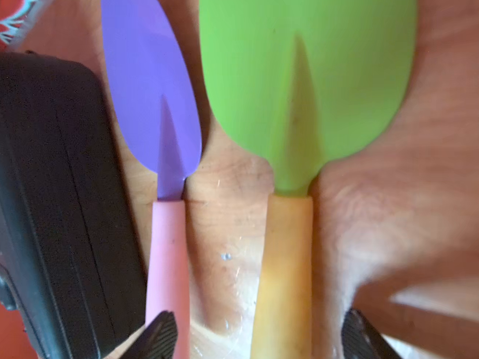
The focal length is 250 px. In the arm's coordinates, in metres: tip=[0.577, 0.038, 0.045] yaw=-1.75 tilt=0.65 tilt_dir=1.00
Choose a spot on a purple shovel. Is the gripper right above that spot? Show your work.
Purple shovel: at (147, 83)
Going straight down, the gripper lands at: (261, 324)
Offset right in the image ≈ -0.085 m
Offset up in the image ≈ 0.089 m
Image right, in the arm's axes = (cos(yaw), sin(yaw)) = (cos(-1.75), sin(-1.75)) = (-0.178, -0.984)
Image up, in the arm's axes = (-sin(yaw), cos(yaw)) = (0.984, -0.178)
Move = offset right × image right + offset up × image up = -0.085 × (-0.178, -0.984) + 0.089 × (0.984, -0.178) = (0.103, 0.068) m
Goal = tip + move = (0.577, 0.038) + (0.103, 0.068) = (0.680, 0.106) m
Length of the move = √(0.103² + 0.068²) = 0.123 m
Lined up (within 0.02 m)? 0.123 ≥ 0.02, so no
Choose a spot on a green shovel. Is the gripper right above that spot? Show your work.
Green shovel: at (304, 65)
Going straight down, the gripper lands at: (261, 324)
Offset right in the image ≈ 0.005 m
Offset up in the image ≈ 0.089 m
Image right, in the arm's axes = (cos(yaw), sin(yaw)) = (cos(-1.75), sin(-1.75)) = (-0.178, -0.984)
Image up, in the arm's axes = (-sin(yaw), cos(yaw)) = (0.984, -0.178)
Move = offset right × image right + offset up × image up = 0.005 × (-0.178, -0.984) + 0.089 × (0.984, -0.178) = (0.087, -0.021) m
Goal = tip + move = (0.577, 0.038) + (0.087, -0.021) = (0.664, 0.017) m
Length of the move = √(0.087² + (-0.021)²) = 0.089 m
Lined up (within 0.02 m)? 0.089 ≥ 0.02, so no
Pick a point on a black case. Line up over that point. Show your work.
Black case: at (29, 197)
Going straight down, the gripper lands at: (261, 324)
Offset right in the image ≈ -0.139 m
Offset up in the image ≈ 0.030 m
Image right, in the arm's axes = (cos(yaw), sin(yaw)) = (cos(-1.75), sin(-1.75)) = (-0.178, -0.984)
Image up, in the arm's axes = (-sin(yaw), cos(yaw)) = (0.984, -0.178)
Move = offset right × image right + offset up × image up = -0.139 × (-0.178, -0.984) + 0.030 × (0.984, -0.178) = (0.054, 0.131) m
Goal = tip + move = (0.577, 0.038) + (0.054, 0.131) = (0.631, 0.169) m
Length of the move = √(0.054² + 0.131²) = 0.142 m
Lined up already (within 0.02 m)? 0.142 ≥ 0.02, so no
